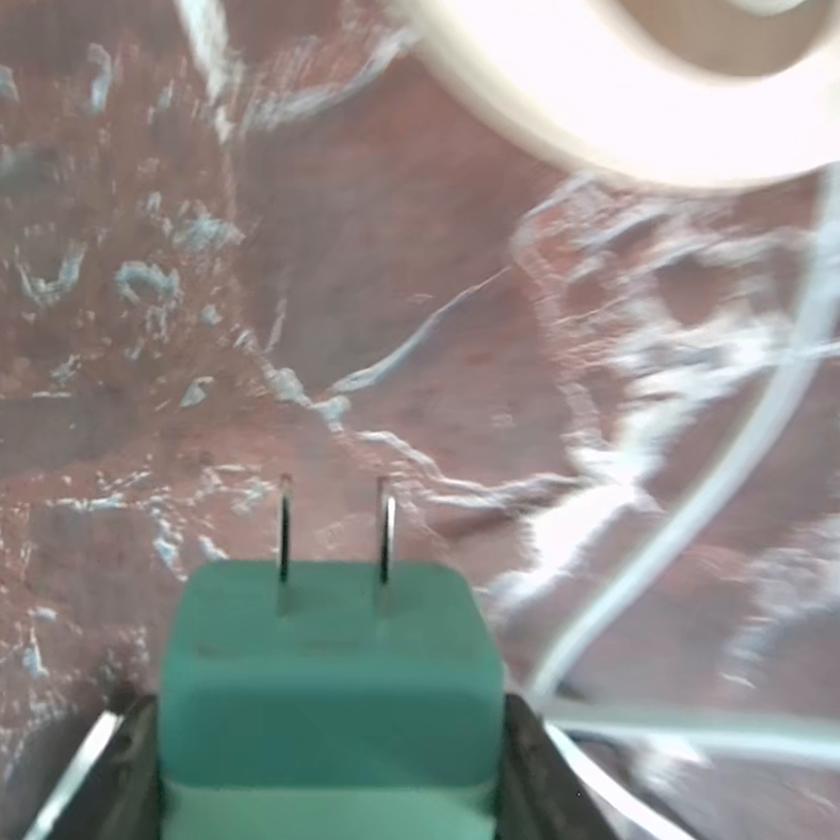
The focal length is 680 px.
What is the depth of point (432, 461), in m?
0.19
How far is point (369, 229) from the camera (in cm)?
18.7
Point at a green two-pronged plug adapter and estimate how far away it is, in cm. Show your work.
Location: (330, 686)
Opposite edges: (159, 712), (502, 712)
Apparent size = 502 - 159 = 343 px
Physical size: about 3.9 cm
Distance = focal length * physical size / apparent size = 680 * 3.9 / 343 = 7.7 cm
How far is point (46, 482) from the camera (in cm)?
17.6
